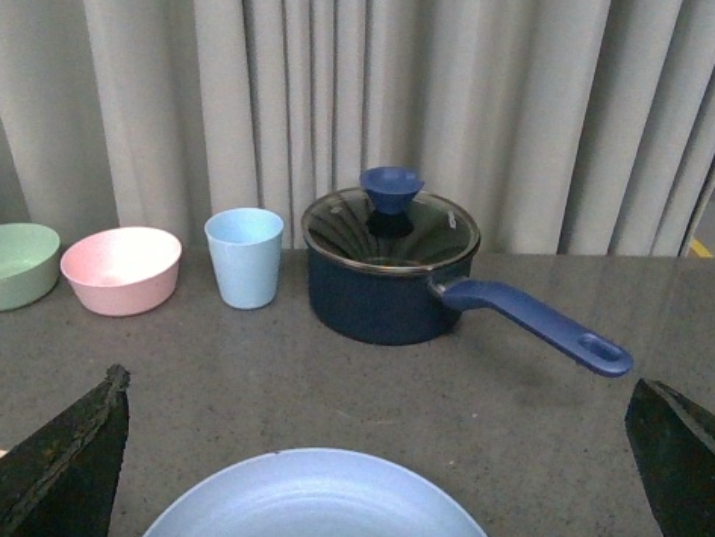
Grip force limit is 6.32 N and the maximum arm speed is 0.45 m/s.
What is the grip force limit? 6.32 N
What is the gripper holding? The gripper doesn't appear to be holding anything.
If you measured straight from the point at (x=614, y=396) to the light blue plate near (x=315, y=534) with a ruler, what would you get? It comes to 28.0 cm.
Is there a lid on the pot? Yes, the pot has a glass lid on it.
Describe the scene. A dark blue saucepan with a glass lid stands on a grey-brown surface, next to a light blue cup and pink and green bowls. A light blue plate is in the foreground between the dark gripper fingers. A pale grey curtain hangs in the background.
